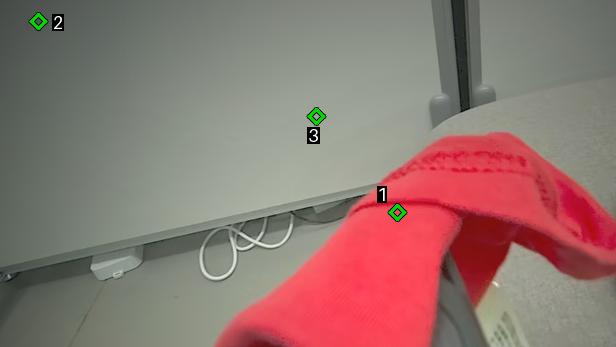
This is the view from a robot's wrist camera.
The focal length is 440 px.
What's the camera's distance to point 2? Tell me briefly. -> Looks like 71.8 cm.
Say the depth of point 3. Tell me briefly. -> Maybe 78.6 cm.
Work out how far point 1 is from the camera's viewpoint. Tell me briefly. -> Around 8.5 cm.
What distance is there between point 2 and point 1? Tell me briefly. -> 78.1 cm
